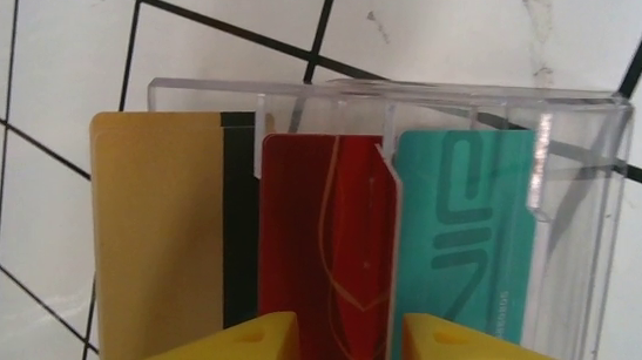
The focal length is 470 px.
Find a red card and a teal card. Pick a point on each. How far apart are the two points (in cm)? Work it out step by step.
Red card: pixel (330, 191), depth ≈ 11.5 cm
Teal card: pixel (466, 226), depth ≈ 11.5 cm
Offset across the image ≈ 3.5 cm
Depth offset = 11.5 - 11.5 = 0.0 cm
Total distance = √(offset across the image² + depth offset²) = √(3.5² + 0.0²) = 3.5 cm
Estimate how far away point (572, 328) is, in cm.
13.8
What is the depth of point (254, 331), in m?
0.082
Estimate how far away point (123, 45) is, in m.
0.221
